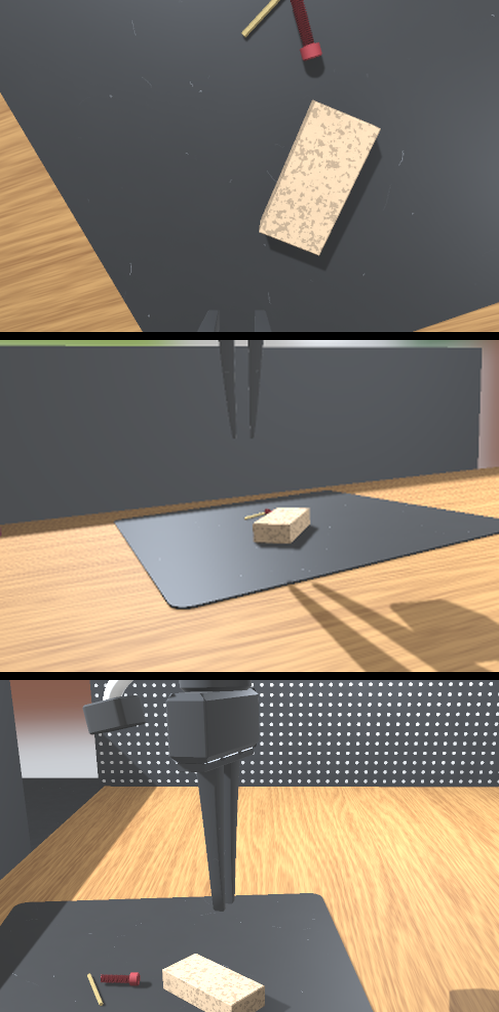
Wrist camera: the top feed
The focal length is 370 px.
### I'm teleoperating. How do I nudge the gripper in its own frame to get to the box @ (317, 178)? Answer in a sentence.
44 millimetres right, 37 millimetres up and 88 millimetres forward to get there.

### Is the bolt @ (305, 30) to your left, gripper-wise? Return a boolean.
False

### What's the remaining forward stroke to the bolt @ (305, 30)? Tell me briefly.
98 millimetres.

### In the gripper's frame, what's the up/down move from the current aim to the bolt @ (305, 30)? Tell me briefly.
125 millimetres up in the wrist view.

